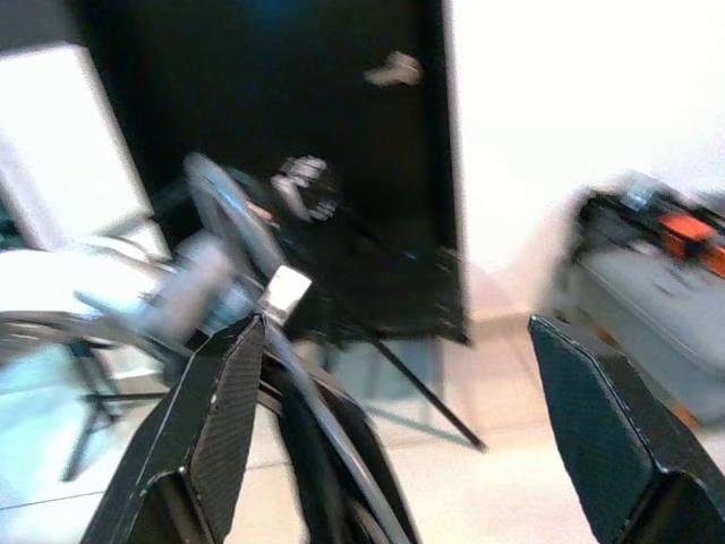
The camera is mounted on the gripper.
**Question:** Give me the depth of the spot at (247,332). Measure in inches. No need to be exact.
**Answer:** 4 in

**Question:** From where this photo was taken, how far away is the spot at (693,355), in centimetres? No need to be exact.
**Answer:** 87 cm

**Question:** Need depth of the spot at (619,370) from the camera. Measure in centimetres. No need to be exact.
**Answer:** 8 cm

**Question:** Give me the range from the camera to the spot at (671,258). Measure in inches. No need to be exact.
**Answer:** 41 in

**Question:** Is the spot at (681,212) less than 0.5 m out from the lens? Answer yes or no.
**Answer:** no

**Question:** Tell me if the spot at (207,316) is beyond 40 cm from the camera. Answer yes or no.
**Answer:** no

